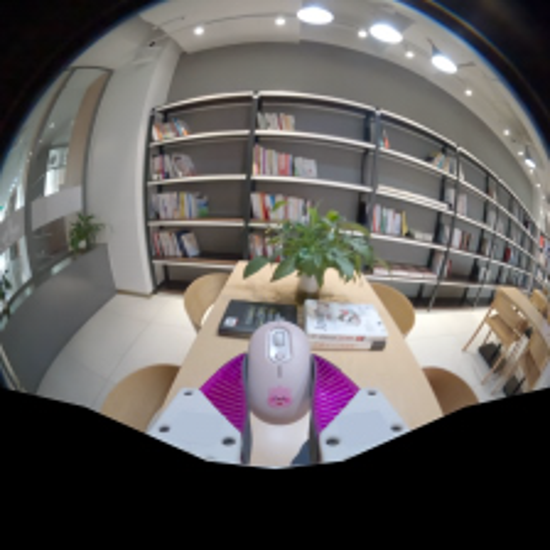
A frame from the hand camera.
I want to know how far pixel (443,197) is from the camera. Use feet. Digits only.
6.1
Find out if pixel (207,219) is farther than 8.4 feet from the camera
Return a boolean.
false
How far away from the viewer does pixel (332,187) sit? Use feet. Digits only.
6.6
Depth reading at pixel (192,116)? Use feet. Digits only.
5.7
